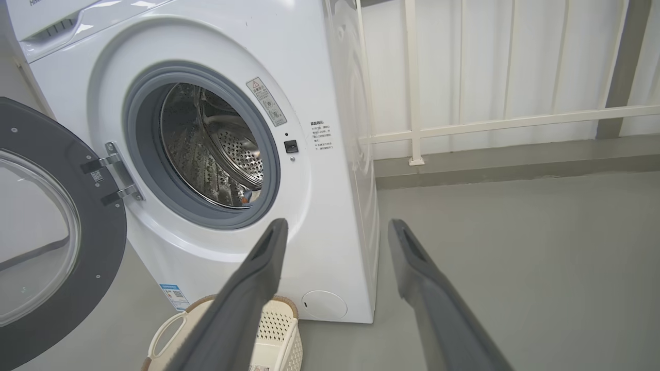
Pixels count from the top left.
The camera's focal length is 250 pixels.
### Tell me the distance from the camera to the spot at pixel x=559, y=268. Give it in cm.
~62.9cm

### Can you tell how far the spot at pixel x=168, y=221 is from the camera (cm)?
~58.7cm

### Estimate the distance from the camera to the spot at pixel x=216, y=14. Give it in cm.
~34.5cm

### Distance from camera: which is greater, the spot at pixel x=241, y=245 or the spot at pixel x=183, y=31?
the spot at pixel x=241, y=245

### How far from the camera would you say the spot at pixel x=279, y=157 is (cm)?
~45.3cm

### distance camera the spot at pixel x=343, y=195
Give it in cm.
~44.0cm

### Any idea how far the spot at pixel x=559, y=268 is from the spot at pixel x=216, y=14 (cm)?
~92.3cm

